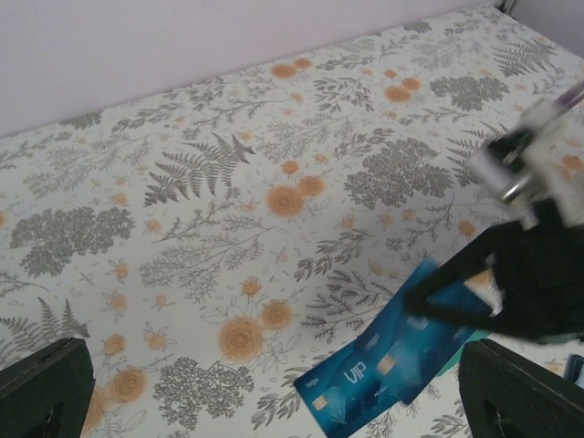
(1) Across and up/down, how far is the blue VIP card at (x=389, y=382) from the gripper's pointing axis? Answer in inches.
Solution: 3.2in right / 5.9in down
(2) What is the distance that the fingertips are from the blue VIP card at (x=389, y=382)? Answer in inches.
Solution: approx. 8.5in
